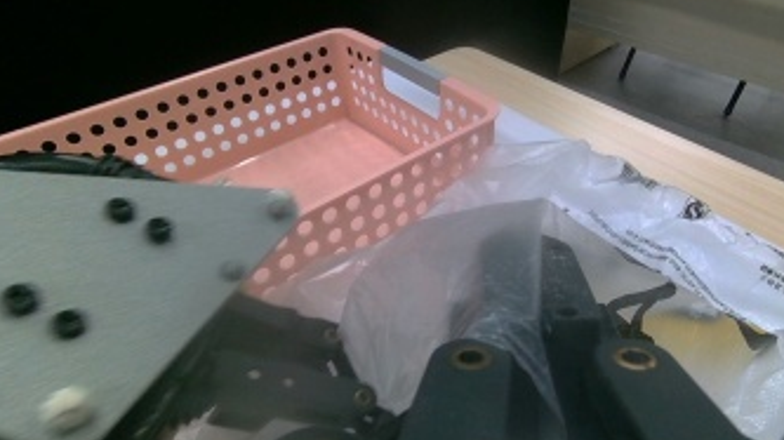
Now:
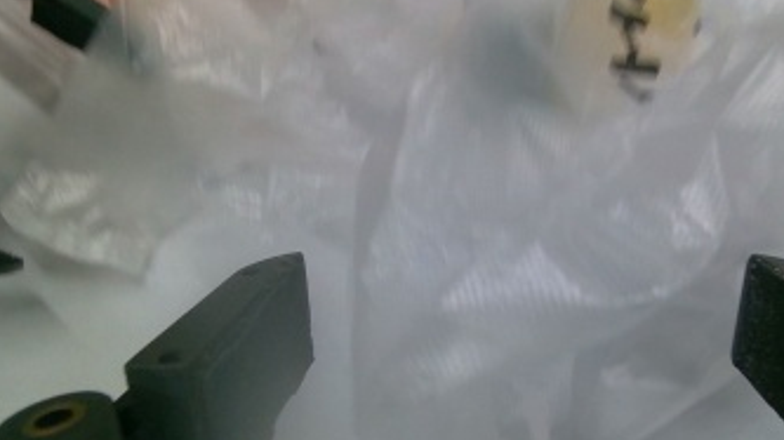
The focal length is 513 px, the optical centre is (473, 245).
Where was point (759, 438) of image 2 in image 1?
out of view
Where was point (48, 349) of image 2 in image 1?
out of view
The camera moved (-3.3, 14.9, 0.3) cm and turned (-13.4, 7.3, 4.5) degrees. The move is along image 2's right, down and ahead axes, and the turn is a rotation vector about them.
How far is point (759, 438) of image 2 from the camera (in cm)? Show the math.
Same point in image 1: out of view, so can't triangulate
Estimated depth: about 16.2 cm
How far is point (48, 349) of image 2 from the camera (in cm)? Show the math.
Same point in image 1: out of view, so can't triangulate
Estimated depth: about 18.4 cm
